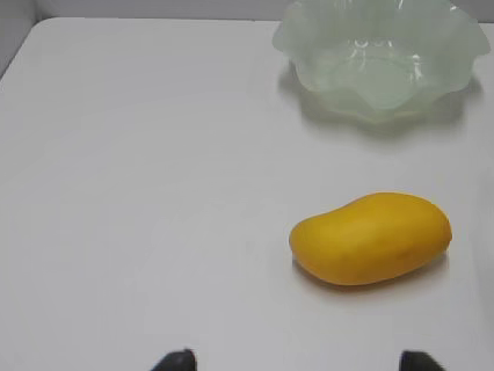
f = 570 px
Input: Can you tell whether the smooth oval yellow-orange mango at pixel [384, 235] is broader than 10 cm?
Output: no
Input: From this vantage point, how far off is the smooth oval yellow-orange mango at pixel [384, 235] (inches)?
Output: Close to 15.7 in.
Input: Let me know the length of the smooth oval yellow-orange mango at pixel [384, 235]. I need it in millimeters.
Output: 111 mm end to end.
